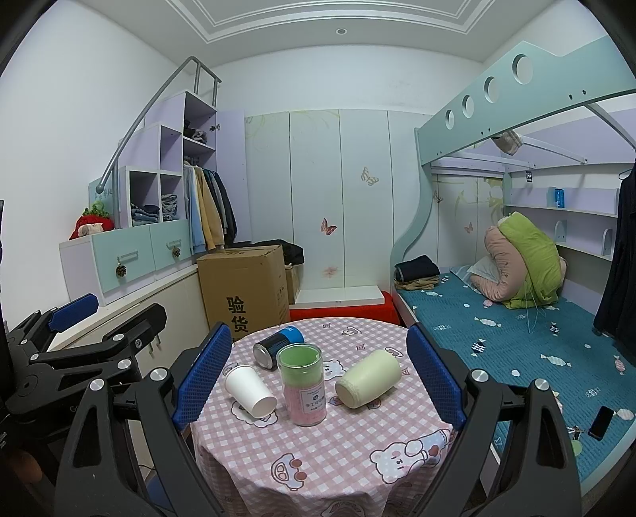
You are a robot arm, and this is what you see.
Input: How far back from the lens is the checked cloth seen at (318, 457)?
A. 10.6 in
B. 5.8 in
Output: A
Input: Check whether the distance from the camera to the cream cup seen at (367, 378) exceeds 21 in.
A. Yes
B. No
Output: B
Input: Check which of the spot at pixel (179, 200) and the jar seen at (303, 383) is farther from the camera.
A. the spot at pixel (179, 200)
B. the jar seen at (303, 383)
Output: A
Input: Give me the depth of the tipped white paper cup seen at (248, 391).
A. 14.1 in
B. 6.4 in
C. 31.0 in
Output: A
Input: The spot at pixel (330, 80) — depth?
A. 32.9 in
B. 65.3 in
Output: B
Input: Distance from the checked cloth seen at (318, 457) to the spot at pixel (179, 200)?
A. 27.6 in
B. 59.2 in
Output: B
Input: I'm trying to figure out how much farther back the spot at pixel (285, 182) is than the spot at pixel (371, 455). Any idea?
A. 62.0 in
B. 37.4 in
C. 102.8 in
Output: A
